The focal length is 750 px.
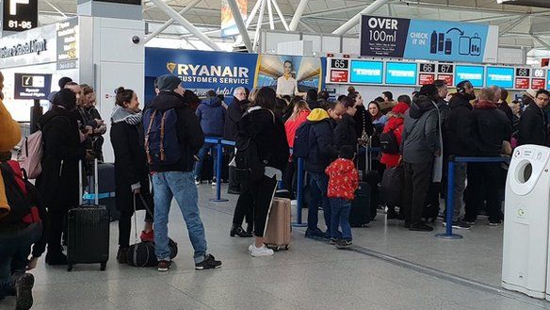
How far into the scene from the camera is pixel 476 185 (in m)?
10.0

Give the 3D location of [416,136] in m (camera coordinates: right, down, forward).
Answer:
(1.65, -0.22, 8.99)

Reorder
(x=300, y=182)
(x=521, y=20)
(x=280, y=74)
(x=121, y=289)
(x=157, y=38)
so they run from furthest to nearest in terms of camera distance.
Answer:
(x=157, y=38) > (x=521, y=20) > (x=280, y=74) > (x=300, y=182) > (x=121, y=289)

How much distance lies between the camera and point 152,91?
1471cm

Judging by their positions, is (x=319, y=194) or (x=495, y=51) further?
(x=495, y=51)

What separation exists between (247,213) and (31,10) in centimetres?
1135

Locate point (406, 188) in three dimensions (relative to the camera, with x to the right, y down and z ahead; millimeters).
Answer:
(1604, 417, 9444)

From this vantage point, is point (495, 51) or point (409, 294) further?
point (495, 51)

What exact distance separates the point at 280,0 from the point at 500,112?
27.6 meters

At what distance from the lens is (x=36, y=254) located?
237 inches

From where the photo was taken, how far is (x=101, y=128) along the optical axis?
7.10 m

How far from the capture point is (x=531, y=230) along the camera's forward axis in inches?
236

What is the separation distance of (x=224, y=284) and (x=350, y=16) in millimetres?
35526

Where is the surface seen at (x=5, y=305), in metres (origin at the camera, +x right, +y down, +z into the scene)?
(-1.89, 1.06, 5.12)

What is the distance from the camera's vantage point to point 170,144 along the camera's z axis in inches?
240

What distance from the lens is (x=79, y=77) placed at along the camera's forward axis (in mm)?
12251

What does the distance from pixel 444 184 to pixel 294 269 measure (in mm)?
4583

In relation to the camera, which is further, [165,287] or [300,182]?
[300,182]

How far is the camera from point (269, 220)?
24.7ft

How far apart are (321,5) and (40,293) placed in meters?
32.7

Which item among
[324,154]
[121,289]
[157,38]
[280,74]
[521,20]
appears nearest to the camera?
[121,289]

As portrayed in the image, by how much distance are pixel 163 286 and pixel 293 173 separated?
4.94 metres

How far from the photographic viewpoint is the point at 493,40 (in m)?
18.8
